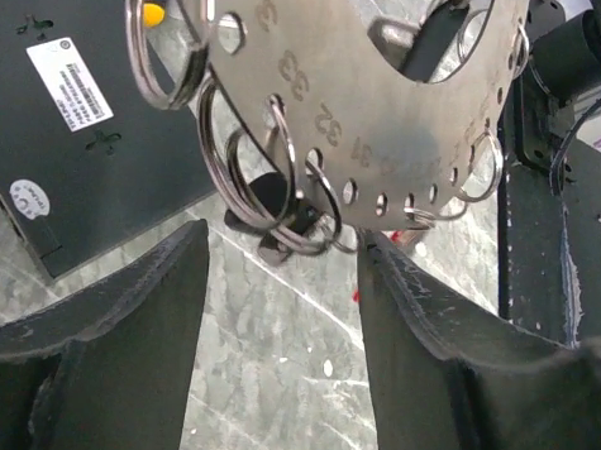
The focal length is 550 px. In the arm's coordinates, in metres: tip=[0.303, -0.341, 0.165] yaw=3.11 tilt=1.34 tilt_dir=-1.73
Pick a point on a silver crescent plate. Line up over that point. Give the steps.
Silver crescent plate: at (390, 128)
Going straight down, the gripper lands at: (282, 233)
Offset right in the picture ≈ -0.011 m (as if seen from straight overhead; perspective puts the point's pixel right of the landing spot)
Offset up in the picture ≈ -0.001 m
Picture right, in the arm's axes = (cos(yaw), sin(yaw)) = (cos(3.11), sin(3.11)) = (-1.000, 0.032)
Picture up, in the arm's axes = (-sin(yaw), cos(yaw)) = (-0.032, -1.000)
Move = offset right · picture right + offset up · picture up = -0.011 · (-1.000, 0.032) + (-0.001) · (-0.032, -1.000) = (0.011, 0.001) m
New position = tip + move = (0.303, -0.341) + (0.011, 0.001) = (0.314, -0.340) m
Length of the move = √(0.011² + 0.001²) = 0.011 m
Already lined up (within 0.02 m)? 0.011 < 0.02, so yes
